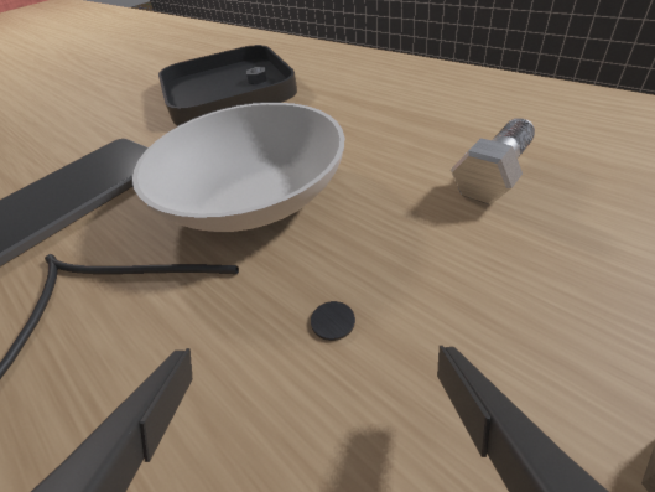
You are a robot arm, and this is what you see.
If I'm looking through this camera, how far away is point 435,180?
It's roughly 253 mm from the lens.
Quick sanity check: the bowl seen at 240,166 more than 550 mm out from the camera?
no
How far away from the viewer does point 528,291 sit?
I'd say 185 mm.
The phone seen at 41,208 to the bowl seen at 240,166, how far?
Estimated: 139 mm.
